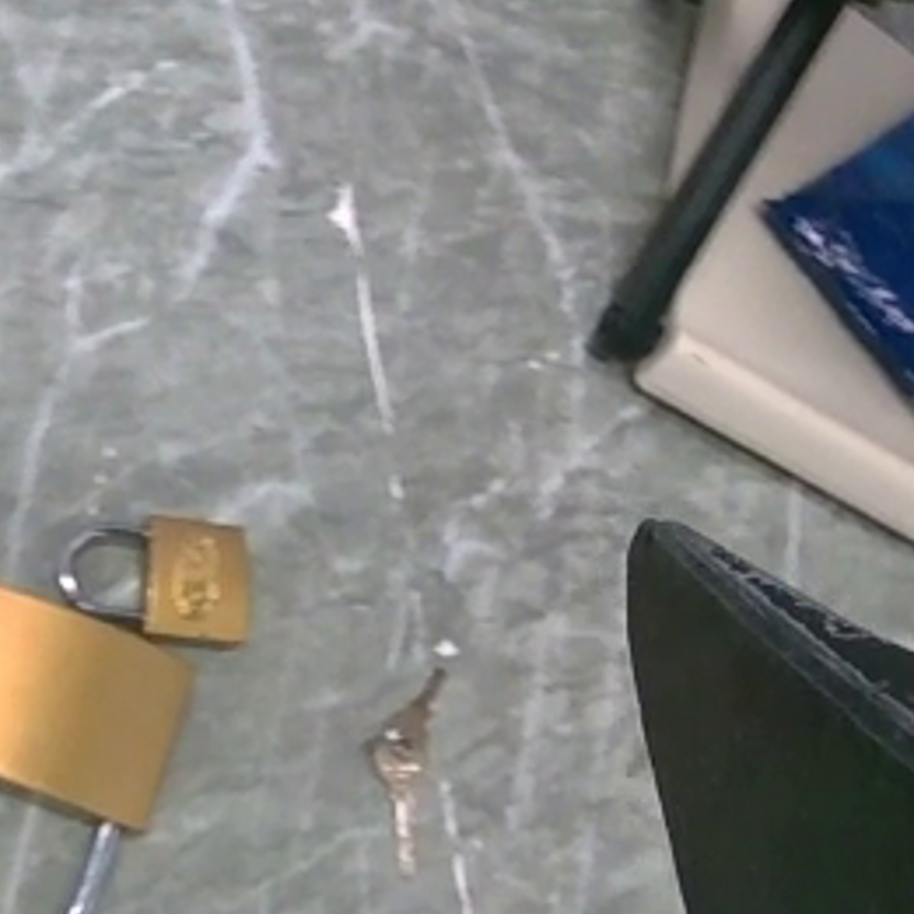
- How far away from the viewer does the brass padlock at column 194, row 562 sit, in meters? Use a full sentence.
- The distance between the lens and the brass padlock at column 194, row 562 is 0.414 meters.
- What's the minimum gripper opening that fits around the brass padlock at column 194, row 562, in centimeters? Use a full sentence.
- From the image, the width of the brass padlock at column 194, row 562 is estimated at 3.6 centimeters.
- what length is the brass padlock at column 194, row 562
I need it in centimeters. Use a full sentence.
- The overall length of the brass padlock at column 194, row 562 works out to 5.7 centimeters.
